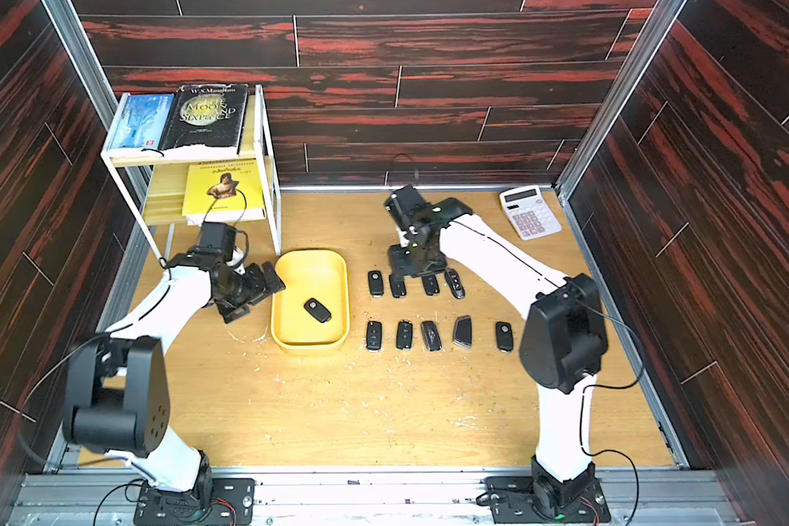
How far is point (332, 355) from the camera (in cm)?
92.7
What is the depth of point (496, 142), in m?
1.138
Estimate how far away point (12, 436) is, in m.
0.749
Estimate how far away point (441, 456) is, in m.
0.806
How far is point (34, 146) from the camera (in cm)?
79.8
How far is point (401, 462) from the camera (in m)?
0.796
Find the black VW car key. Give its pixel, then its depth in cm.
(316, 308), 98.4 cm
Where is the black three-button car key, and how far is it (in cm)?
(406, 329), 95.1 cm
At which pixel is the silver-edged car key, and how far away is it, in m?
(432, 340), 0.931 m
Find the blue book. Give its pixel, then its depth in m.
(143, 124), 0.870 m
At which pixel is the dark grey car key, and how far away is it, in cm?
(462, 326), 96.0 cm
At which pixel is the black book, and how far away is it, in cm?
(199, 115), 88.0 cm
